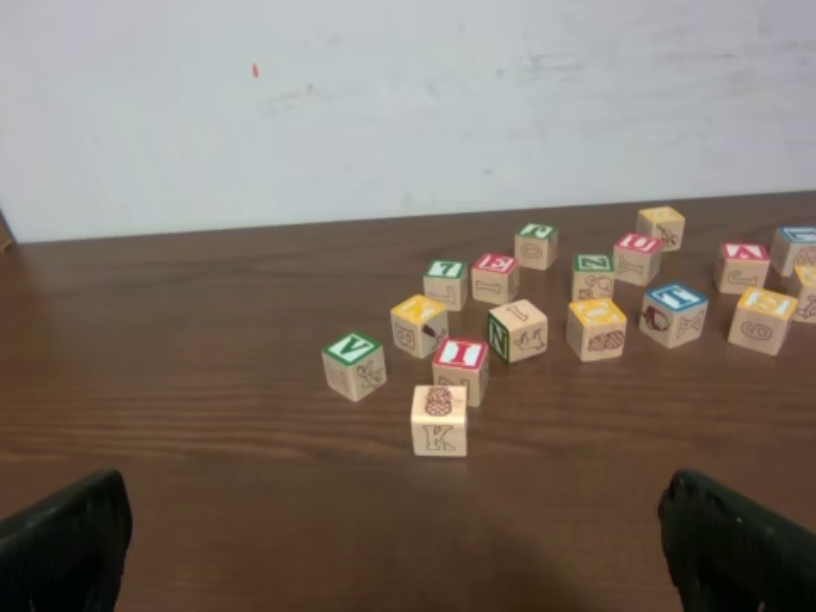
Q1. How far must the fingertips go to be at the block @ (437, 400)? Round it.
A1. 22 centimeters.

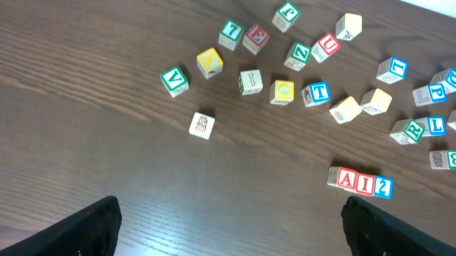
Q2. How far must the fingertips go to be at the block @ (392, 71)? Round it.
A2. 41 centimeters.

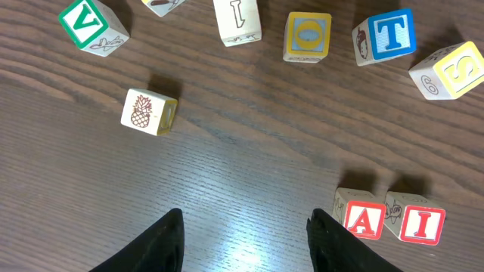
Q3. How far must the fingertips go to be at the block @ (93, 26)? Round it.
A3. 18 centimeters.

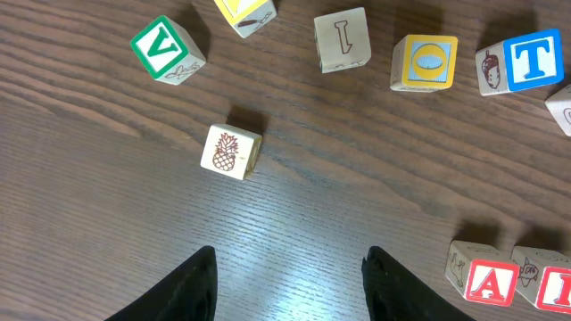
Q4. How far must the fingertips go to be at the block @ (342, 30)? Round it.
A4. 14 centimeters.

